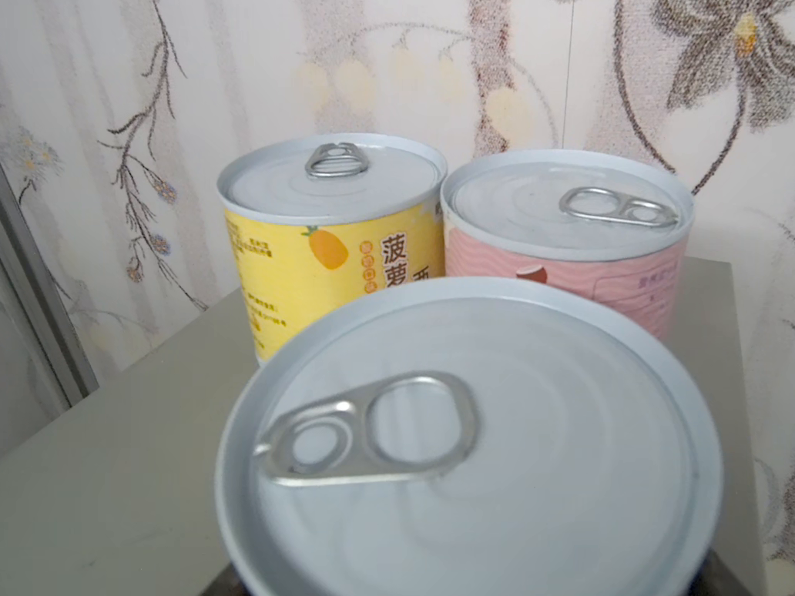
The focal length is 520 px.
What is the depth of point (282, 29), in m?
0.38
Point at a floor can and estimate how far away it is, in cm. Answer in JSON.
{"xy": [469, 478], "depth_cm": 7.3}
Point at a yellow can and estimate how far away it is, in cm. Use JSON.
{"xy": [336, 199], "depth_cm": 16.1}
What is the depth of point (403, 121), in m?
0.38
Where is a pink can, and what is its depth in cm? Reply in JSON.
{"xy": [577, 222], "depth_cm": 14.6}
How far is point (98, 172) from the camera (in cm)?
51.3
